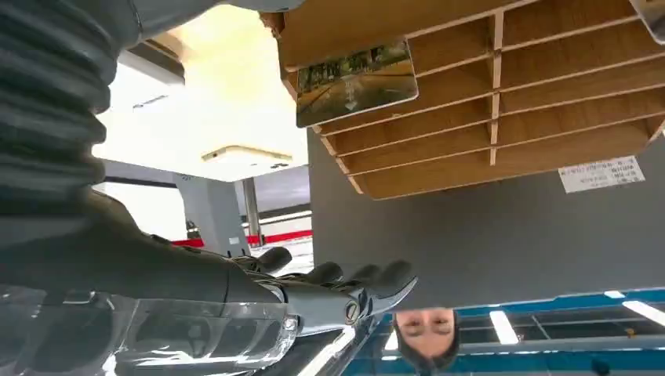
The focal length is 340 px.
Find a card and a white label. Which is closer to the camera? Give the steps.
Card: at (356, 81), depth ≈ 14.0 cm
White label: at (601, 173), depth ≈ 30.5 cm
Compare the depths: 14.0 < 30.5
Closer to the camera: card
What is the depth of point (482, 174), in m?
0.231
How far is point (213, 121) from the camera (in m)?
0.397
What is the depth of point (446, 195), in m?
0.339
